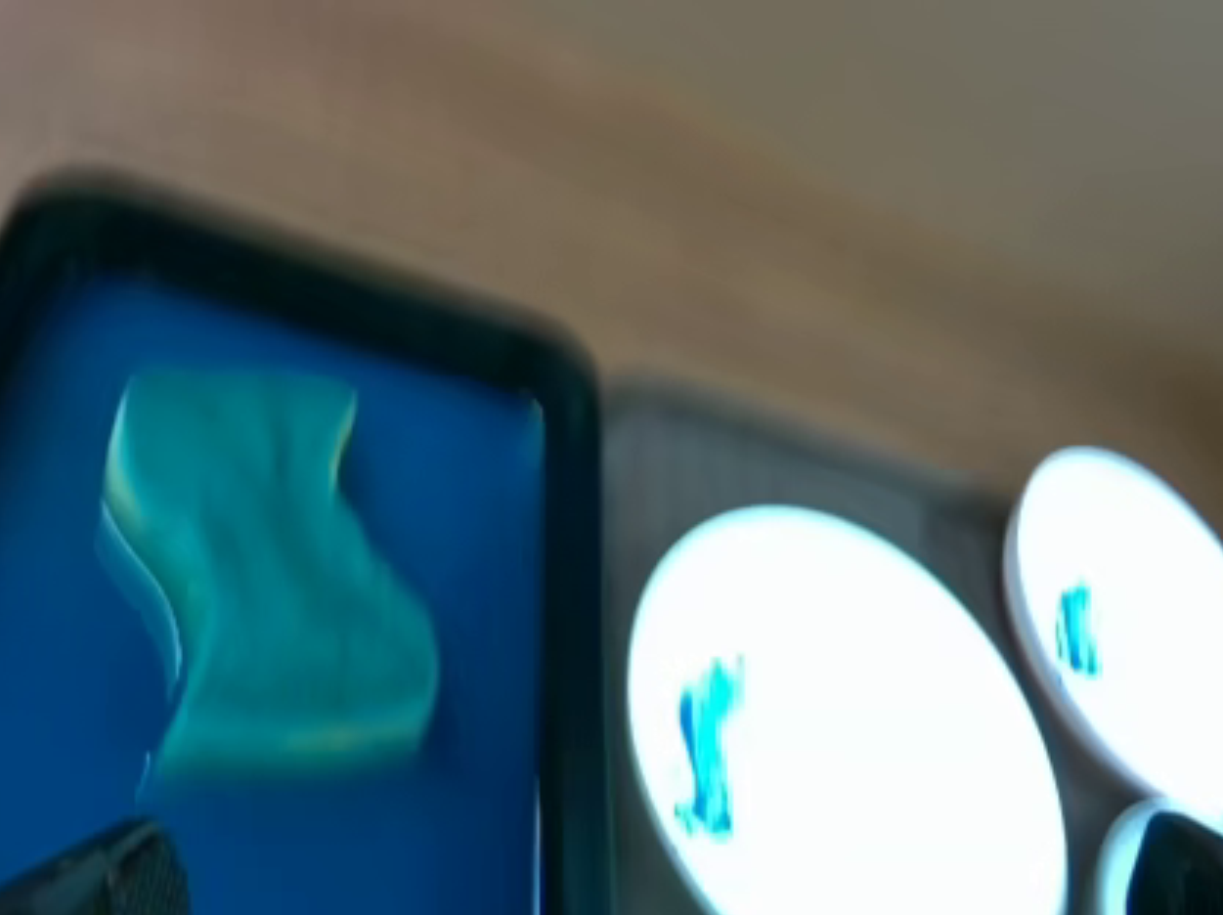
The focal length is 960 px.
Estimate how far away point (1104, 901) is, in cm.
36.7
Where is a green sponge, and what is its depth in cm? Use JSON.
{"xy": [283, 614], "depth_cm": 24.9}
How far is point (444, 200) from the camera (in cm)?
42.7
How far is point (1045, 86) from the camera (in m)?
0.592
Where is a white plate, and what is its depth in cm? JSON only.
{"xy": [875, 854], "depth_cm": 33.4}
